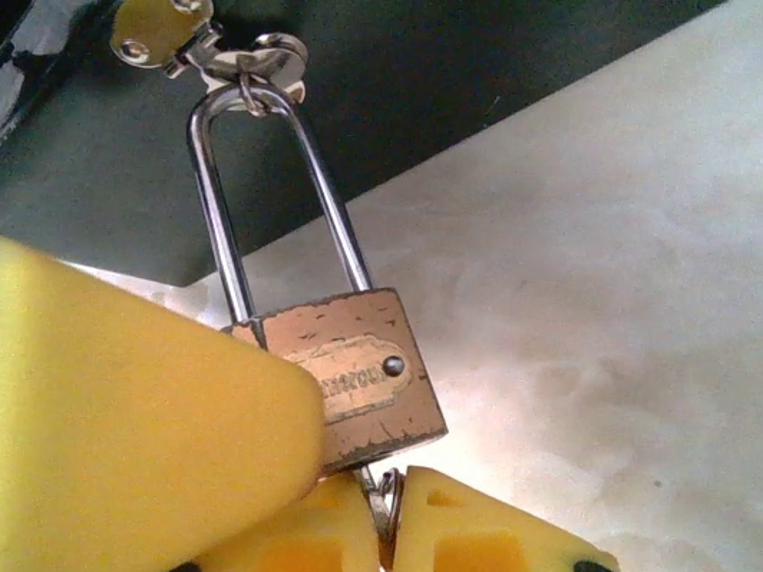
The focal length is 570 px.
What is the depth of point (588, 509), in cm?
11.2
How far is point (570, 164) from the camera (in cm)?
12.9
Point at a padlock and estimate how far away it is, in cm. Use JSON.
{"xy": [352, 340], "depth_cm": 8.9}
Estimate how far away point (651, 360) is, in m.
0.110
